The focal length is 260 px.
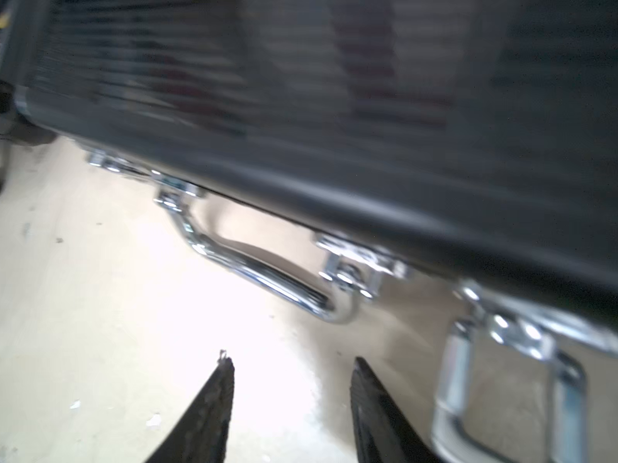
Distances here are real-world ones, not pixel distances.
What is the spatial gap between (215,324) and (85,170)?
0.615ft

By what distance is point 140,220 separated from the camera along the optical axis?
0.597ft

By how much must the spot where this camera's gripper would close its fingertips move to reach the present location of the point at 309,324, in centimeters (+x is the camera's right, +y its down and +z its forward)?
(0.5, -0.7, 3.5)

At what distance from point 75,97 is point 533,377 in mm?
226

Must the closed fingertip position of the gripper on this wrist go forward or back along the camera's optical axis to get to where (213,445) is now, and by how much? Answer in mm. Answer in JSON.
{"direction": "back", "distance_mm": 22}

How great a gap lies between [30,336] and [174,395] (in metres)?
0.171

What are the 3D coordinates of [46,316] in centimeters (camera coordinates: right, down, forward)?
(-22.1, 6.7, 20.5)

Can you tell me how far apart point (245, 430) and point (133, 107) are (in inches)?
6.02

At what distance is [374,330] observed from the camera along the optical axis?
0.120 metres

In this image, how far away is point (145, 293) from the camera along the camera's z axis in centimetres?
17.0

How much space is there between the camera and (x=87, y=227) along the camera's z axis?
20.4 cm

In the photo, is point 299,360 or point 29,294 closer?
point 299,360

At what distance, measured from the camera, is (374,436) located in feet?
0.244

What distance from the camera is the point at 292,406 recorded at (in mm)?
127

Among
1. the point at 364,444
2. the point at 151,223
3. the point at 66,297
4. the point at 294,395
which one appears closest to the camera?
the point at 364,444

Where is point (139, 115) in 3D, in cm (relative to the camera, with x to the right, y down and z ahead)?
(-6.9, -4.4, 10.2)

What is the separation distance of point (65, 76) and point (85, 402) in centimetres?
19.8

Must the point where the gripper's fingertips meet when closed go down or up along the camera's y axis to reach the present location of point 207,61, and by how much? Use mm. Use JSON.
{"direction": "up", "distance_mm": 109}

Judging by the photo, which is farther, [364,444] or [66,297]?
[66,297]

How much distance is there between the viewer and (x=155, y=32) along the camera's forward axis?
107 mm

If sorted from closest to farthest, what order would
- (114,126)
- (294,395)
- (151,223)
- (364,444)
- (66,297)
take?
(364,444), (114,126), (294,395), (151,223), (66,297)

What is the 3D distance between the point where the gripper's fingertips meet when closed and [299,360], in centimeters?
3.5

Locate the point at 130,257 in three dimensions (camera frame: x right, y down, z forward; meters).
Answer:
(-0.129, 0.017, 0.180)

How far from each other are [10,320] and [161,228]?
199mm

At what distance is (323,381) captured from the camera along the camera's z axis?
0.406 ft

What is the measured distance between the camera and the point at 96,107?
0.371 ft
